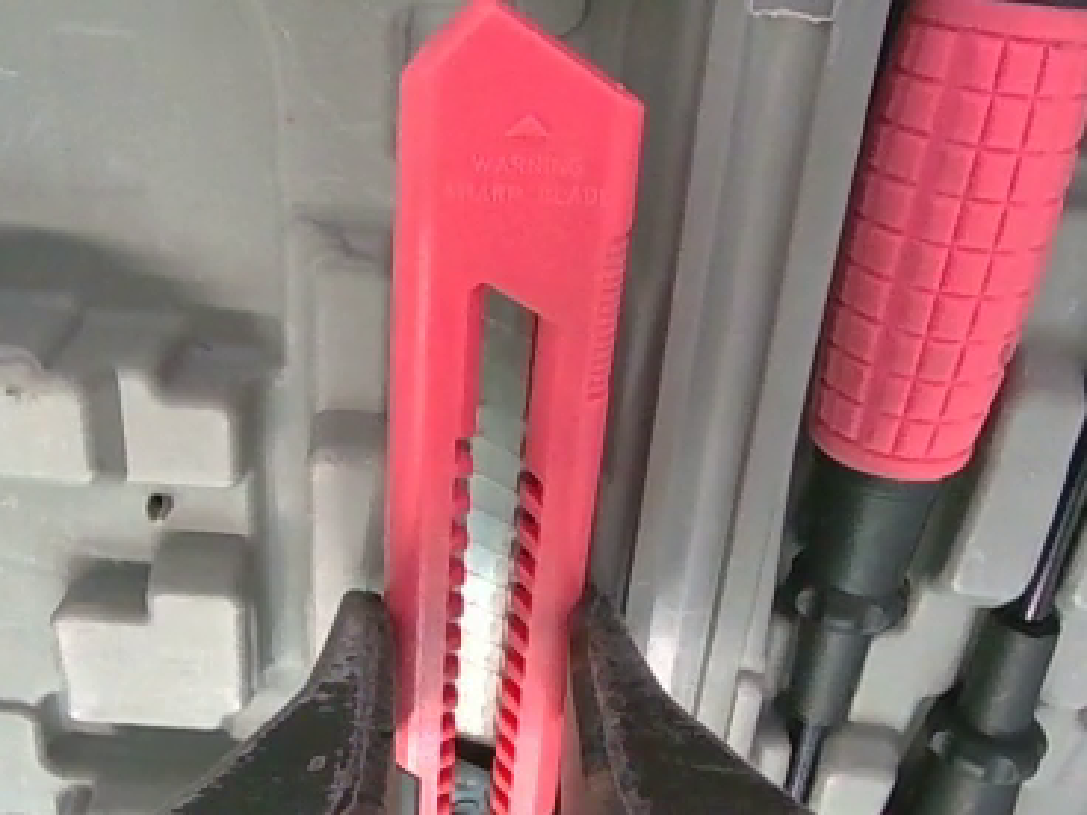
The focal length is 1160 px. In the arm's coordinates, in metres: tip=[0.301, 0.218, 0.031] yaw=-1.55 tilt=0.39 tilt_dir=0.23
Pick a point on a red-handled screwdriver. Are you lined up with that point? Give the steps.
Red-handled screwdriver: at (991, 69)
Where the gripper would land: (491, 613)
Error right in the picture ≈ 0.047 m
Error up in the picture ≈ 0.069 m
Picture right, in the arm's axes = (cos(yaw), sin(yaw)) = (cos(-1.55), sin(-1.55)) = (0.021, -1.000)
Picture up, in the arm's axes = (-sin(yaw), cos(yaw)) = (1.000, 0.021)
Move = error right × picture right + error up × picture up = 0.047 × (0.021, -1.000) + 0.069 × (1.000, 0.021) = (0.070, -0.046) m
Target = tip + move = (0.301, 0.218) + (0.070, -0.046) = (0.371, 0.172) m
Distance to move = √(0.070² + (-0.046)²) = 0.084 m
Lined up (within 0.02 m)? 0.084 ≥ 0.02, so no
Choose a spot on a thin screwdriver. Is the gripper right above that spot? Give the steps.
Thin screwdriver: at (952, 810)
Where the gripper would land: (491, 613)
Error right in the picture ≈ 0.064 m
Error up in the picture ≈ -0.030 m
Picture right, in the arm's axes = (cos(yaw), sin(yaw)) = (cos(-1.55), sin(-1.55)) = (0.021, -1.000)
Picture up, in the arm's axes = (-sin(yaw), cos(yaw)) = (1.000, 0.021)
Move = error right × picture right + error up × picture up = 0.064 × (0.021, -1.000) + (-0.030) × (1.000, 0.021) = (-0.029, -0.065) m
Target = tip + move = (0.301, 0.218) + (-0.029, -0.065) = (0.272, 0.153) m
Distance to move = √((-0.029)² + (-0.065)²) = 0.071 m
Lined up (within 0.02 m)? 0.071 ≥ 0.02, so no
